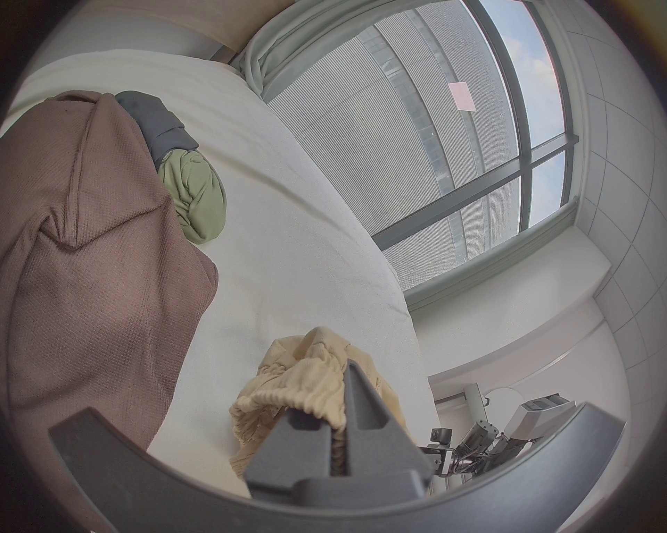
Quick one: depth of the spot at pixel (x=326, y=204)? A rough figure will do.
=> About 71 cm
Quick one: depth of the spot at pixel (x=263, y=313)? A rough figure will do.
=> About 23 cm
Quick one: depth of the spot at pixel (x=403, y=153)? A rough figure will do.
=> About 105 cm
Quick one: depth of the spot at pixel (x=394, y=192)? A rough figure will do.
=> About 127 cm
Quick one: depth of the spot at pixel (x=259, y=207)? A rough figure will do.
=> About 33 cm
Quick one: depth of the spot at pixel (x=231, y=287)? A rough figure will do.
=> About 21 cm
